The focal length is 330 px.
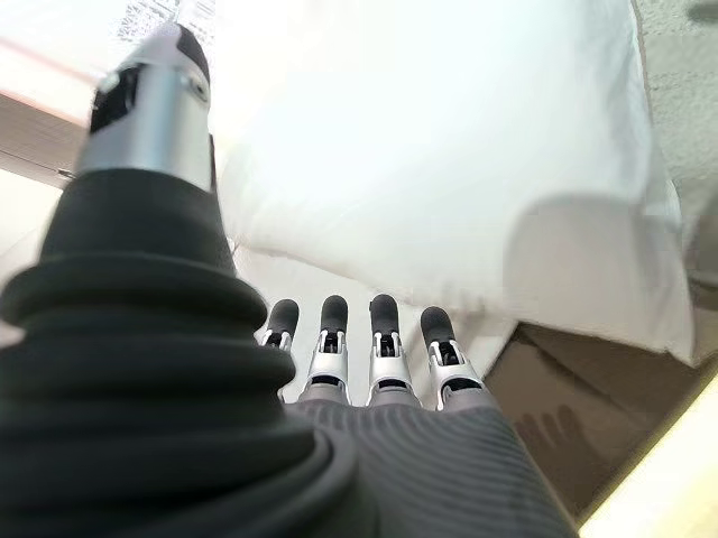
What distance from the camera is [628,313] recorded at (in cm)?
31.6

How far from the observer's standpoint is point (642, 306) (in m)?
0.30

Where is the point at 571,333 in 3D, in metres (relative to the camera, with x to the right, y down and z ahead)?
(0.302, 0.075, 0.417)

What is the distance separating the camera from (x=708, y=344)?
13.30 inches

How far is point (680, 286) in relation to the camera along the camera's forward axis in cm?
28.4

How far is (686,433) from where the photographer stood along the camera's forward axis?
41.9 centimetres

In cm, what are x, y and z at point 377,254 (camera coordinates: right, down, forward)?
(6.7, -2.7, 47.6)

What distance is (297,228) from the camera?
65.2cm

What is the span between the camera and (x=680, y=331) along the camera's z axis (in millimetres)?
308

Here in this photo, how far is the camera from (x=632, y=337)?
1.100 feet

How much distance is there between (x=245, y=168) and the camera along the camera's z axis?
934 mm
